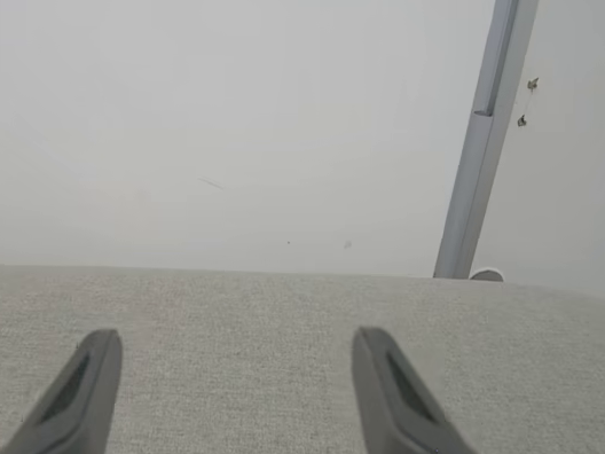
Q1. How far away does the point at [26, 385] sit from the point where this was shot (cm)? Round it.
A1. 29

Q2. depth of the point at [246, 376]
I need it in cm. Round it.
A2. 32

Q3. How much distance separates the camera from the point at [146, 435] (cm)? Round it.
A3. 27

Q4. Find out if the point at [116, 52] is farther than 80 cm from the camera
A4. no

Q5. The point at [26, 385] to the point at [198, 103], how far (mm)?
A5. 323

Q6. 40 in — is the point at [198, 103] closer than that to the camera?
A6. yes

